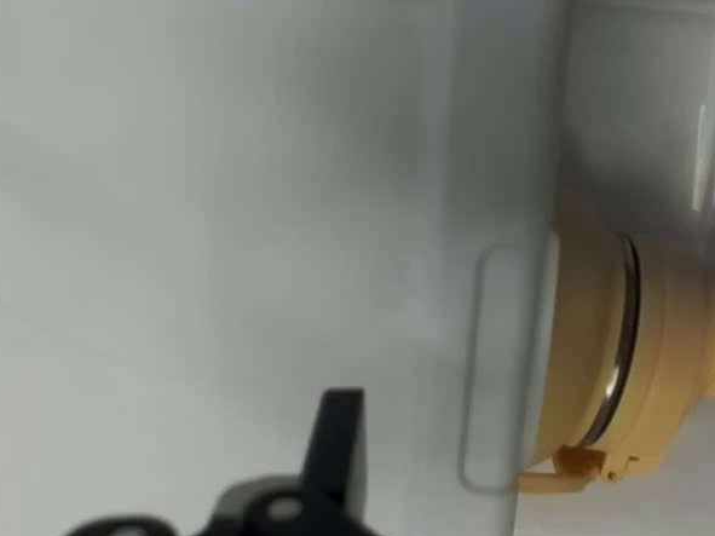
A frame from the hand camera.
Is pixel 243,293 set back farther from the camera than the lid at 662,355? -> no
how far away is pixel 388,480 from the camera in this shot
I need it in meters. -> 0.196 metres or so.
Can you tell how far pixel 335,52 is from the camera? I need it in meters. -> I'd estimate 0.171 metres.
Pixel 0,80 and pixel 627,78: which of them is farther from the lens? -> Pixel 627,78 is the more distant one.
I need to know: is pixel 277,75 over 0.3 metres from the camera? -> no
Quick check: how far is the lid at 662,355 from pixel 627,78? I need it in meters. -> About 0.098 metres.
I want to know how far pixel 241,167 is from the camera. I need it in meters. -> Estimated at 0.180 metres.
